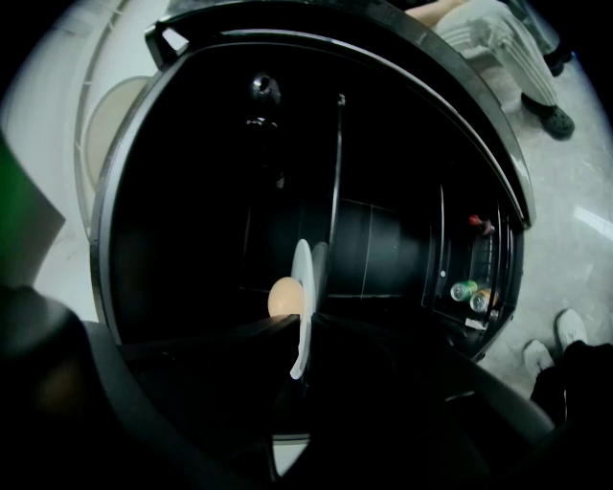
Prompt: Depth to the spot at (383, 236), please. Measure in centimetres. Leave out the unit.
Response: 40.2

Prompt: Depth to the spot at (397, 251), please. Measure in centimetres. Leave out the unit.
Response: 40.8

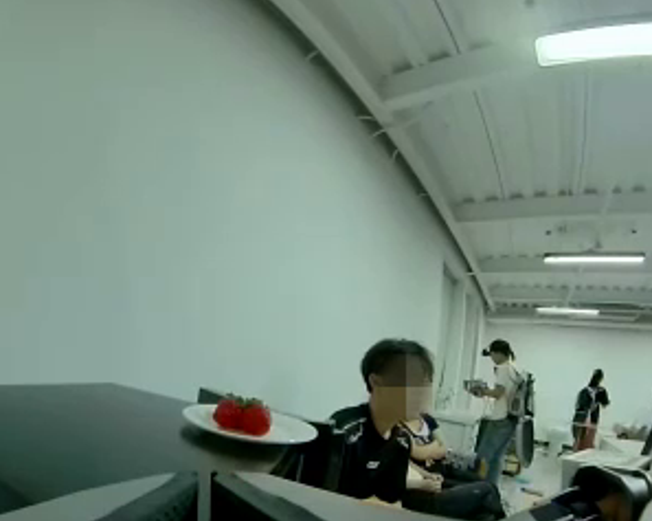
Prompt: Depth to the spot at (365, 122), please. Measure in centimetres. Leave out the unit.
Response: 224.3

Prompt: Depth to the strawberry plate at (288, 431), please. Measure in centimetres. Leave out the unit.
Response: 33.8

